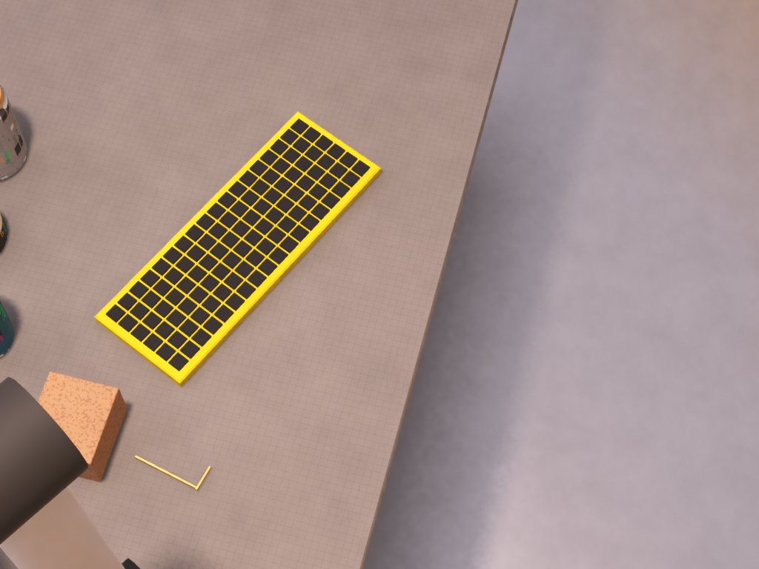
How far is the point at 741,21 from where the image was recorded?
2.507m

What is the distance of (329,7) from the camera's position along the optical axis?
173.8 centimetres

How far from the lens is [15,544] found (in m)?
0.987

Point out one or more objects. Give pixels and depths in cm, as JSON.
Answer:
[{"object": "keyboard", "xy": [237, 248], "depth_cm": 155.6}, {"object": "box", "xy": [85, 417], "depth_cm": 141.4}]

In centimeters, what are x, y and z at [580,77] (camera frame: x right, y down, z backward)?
(36.5, -37.6, -244.4)

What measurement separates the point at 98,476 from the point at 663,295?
3.733ft

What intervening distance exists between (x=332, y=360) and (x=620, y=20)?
4.107 ft

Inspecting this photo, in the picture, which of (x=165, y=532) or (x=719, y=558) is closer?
(x=165, y=532)

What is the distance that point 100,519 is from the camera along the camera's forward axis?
1.425 metres

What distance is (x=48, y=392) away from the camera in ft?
4.679

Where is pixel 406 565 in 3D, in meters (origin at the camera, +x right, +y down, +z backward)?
(0.041, 0.424, -2.031)

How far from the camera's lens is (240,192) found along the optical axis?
1.591 metres

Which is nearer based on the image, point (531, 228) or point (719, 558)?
point (719, 558)

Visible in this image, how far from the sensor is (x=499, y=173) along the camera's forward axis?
2348 mm

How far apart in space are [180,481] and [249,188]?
36.4 centimetres

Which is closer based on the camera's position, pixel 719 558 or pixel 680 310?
pixel 719 558

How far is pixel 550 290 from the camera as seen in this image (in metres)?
2.247

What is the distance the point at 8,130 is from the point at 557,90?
1.168 meters
